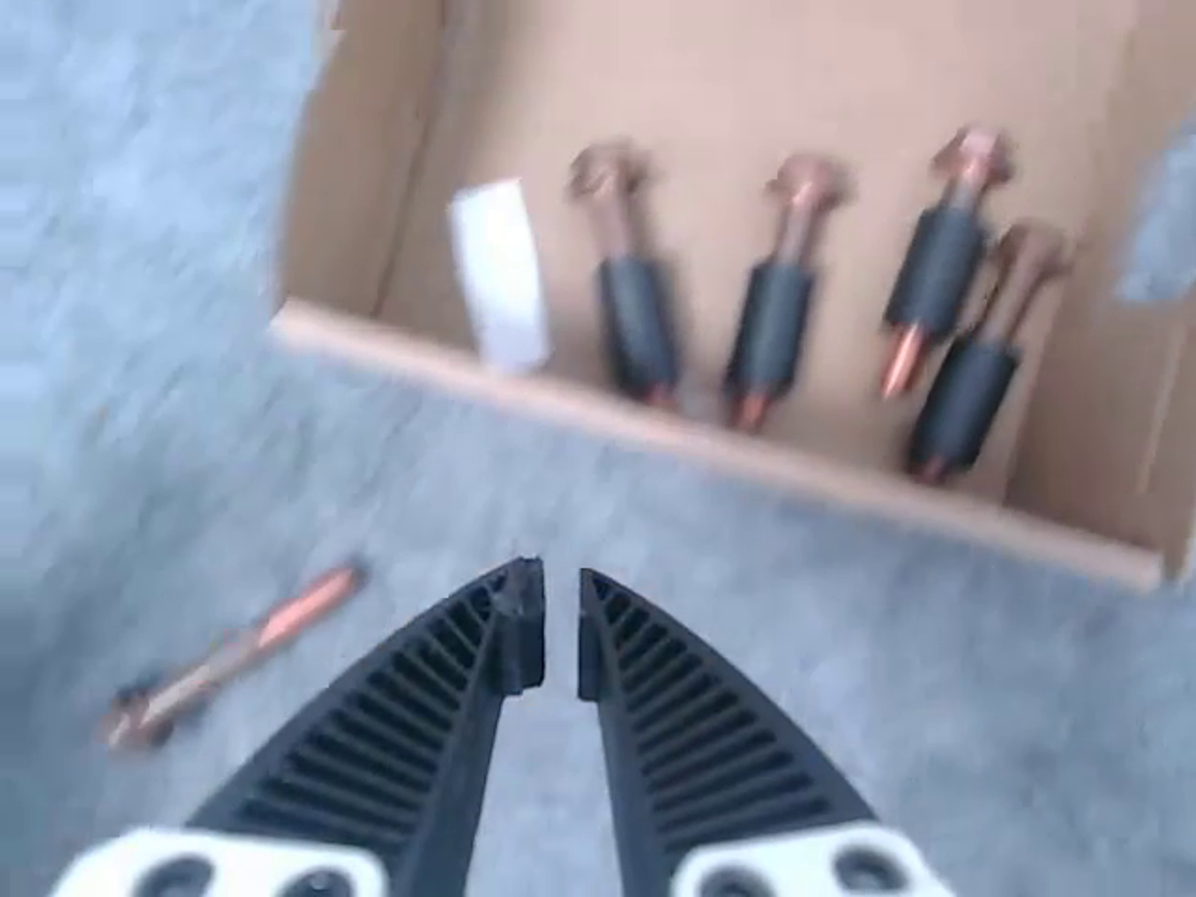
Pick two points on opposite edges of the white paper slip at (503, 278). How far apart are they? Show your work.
True span ~ 2.2 cm
Endpoints: (461, 287), (539, 271)
Span in pixels = sqrt((539 - 461)**2 + (287 - 271)**2) = 80 px
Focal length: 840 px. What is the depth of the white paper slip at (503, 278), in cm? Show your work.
Distance = focal length * true span / span in pixels = 840 * 2.2 / 80 = 23.1 cm
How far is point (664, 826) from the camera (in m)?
0.084
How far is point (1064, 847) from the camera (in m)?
0.240
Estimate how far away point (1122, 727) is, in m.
0.241
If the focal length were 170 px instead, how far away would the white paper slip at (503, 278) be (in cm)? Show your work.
Distance = focal length * true span / span in pixels = 170 * 2.2 / 80 = 4.7 cm
